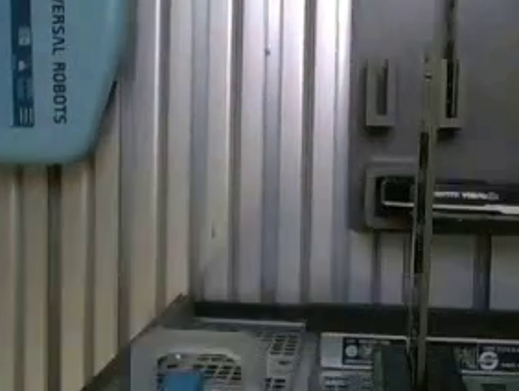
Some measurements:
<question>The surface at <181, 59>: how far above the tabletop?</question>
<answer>0.000m.</answer>
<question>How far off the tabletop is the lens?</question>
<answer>0.401m.</answer>
